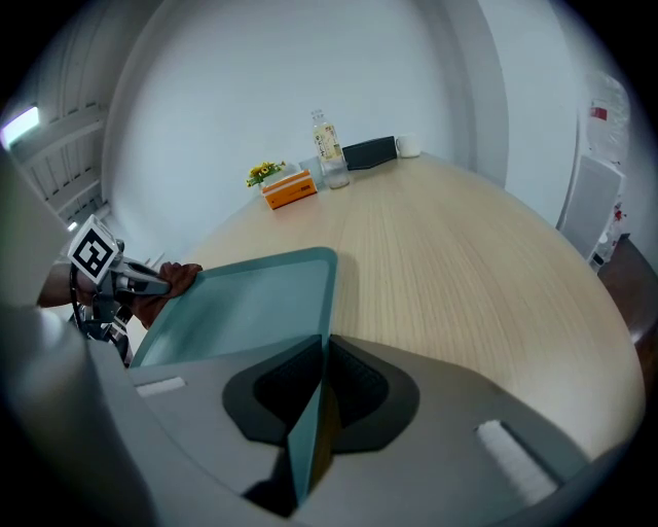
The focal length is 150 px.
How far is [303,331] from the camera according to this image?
0.13 metres

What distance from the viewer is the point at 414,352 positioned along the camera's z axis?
0.09 meters

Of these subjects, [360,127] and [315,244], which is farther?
[360,127]

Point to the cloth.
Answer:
(181, 275)

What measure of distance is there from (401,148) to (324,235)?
1.952ft

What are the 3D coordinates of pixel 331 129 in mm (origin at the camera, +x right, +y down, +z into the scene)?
(7, -341, 328)

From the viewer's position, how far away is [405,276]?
137 mm

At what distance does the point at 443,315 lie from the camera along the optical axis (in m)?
0.10

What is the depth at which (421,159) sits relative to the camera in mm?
476

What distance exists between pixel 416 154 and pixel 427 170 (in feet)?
0.84

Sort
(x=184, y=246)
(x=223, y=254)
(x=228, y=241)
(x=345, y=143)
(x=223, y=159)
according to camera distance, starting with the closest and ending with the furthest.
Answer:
(x=223, y=254) → (x=228, y=241) → (x=345, y=143) → (x=223, y=159) → (x=184, y=246)

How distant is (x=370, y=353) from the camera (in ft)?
0.26

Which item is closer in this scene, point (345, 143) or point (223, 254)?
point (223, 254)

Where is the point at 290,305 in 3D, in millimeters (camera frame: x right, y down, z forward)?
(-39, 44, 151)

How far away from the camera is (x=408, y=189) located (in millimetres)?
283

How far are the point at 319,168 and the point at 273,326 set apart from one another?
21.82 inches

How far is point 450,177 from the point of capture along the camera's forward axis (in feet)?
0.92

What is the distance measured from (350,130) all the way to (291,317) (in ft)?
2.80
